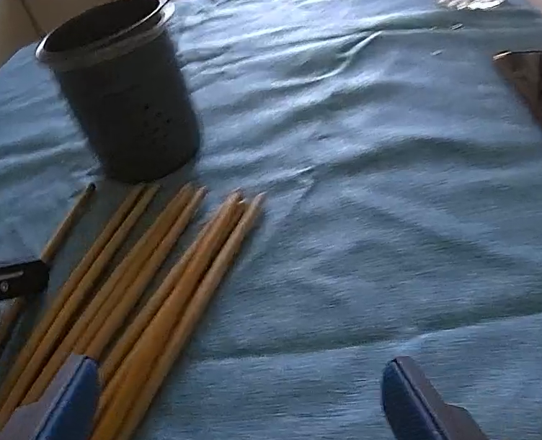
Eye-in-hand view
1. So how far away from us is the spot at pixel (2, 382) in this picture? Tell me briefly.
From where the picture was taken, the spot at pixel (2, 382) is about 18.6 centimetres away.
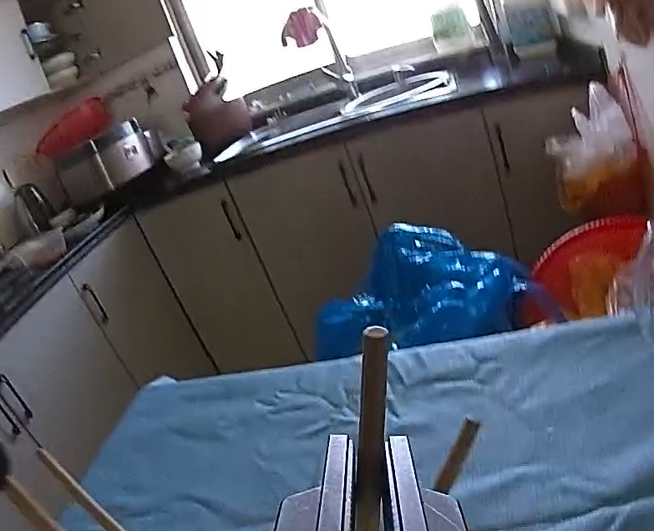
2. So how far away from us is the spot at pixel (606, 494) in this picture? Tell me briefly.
From where the picture was taken, the spot at pixel (606, 494) is about 27.9 centimetres away.
